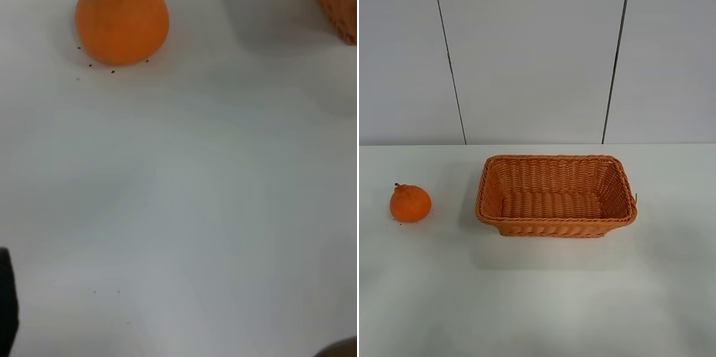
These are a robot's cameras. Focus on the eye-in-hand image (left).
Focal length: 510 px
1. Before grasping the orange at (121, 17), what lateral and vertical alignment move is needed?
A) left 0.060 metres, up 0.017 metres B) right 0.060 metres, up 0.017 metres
A)
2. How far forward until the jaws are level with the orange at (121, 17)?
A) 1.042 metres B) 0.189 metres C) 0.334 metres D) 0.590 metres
C)
